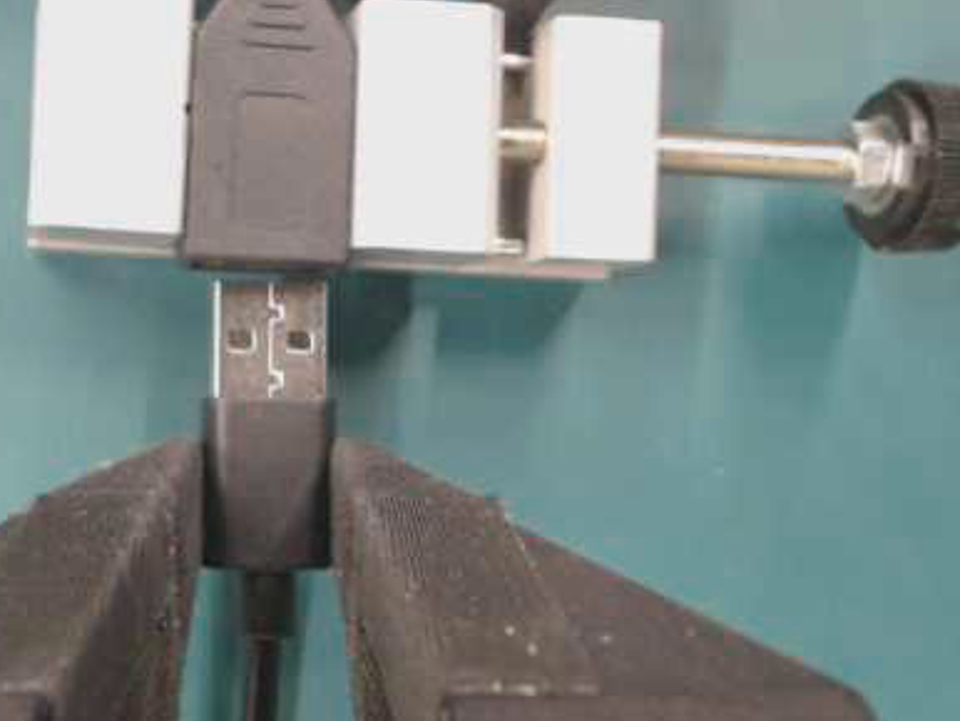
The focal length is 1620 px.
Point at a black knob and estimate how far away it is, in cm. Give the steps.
Location: (941, 120)
Edges: (917, 250), (931, 84)
Span in pixels = √((931 − 917)² + (250 − 84)²) = 167 px
Physical span ≈ 1.9 cm
Distance from the camera = focal length × physical span / span in pixels = 1620 × 1.9 / 167 = 18.4 cm
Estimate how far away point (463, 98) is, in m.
0.17
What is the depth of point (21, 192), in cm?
18.4
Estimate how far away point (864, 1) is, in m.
0.20
